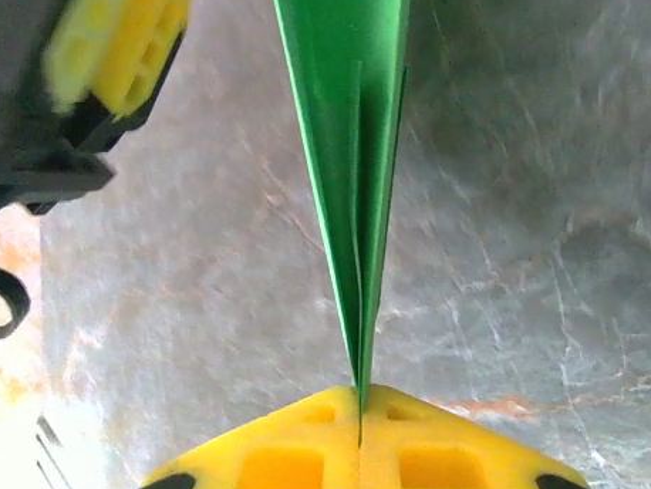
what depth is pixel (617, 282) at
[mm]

119 millimetres

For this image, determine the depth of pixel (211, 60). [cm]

26.7 centimetres

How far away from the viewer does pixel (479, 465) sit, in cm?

7.0 centimetres

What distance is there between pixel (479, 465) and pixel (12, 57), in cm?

12.1 centimetres

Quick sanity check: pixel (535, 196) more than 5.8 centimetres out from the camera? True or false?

true

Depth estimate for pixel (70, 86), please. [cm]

14.2 centimetres

